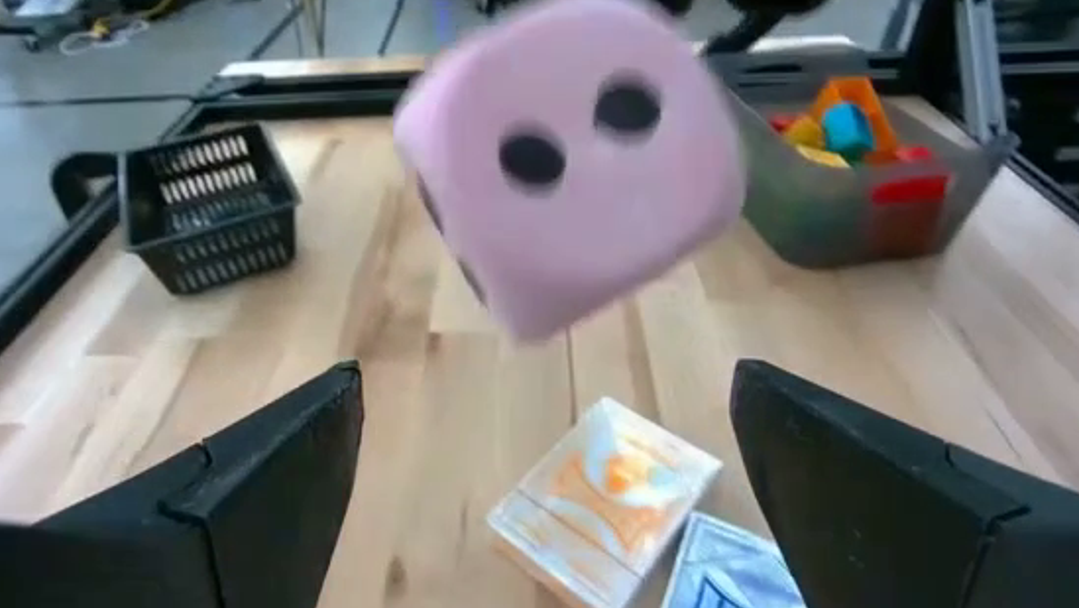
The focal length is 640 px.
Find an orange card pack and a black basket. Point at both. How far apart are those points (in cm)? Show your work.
Orange card pack: at (586, 522), depth ≈ 27.0 cm
Black basket: at (209, 197), depth ≈ 52.0 cm
Difference in the image plane ≈ 32.0 cm
Depth difference = 52.0 - 27.0 = 25.0 cm
Distance = √(difference in the image plane² + depth difference²) = √(32.0² + 25.0²) = 40.6 cm
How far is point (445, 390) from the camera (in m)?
0.358
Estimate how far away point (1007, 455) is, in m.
0.304
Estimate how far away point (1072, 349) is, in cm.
35.3
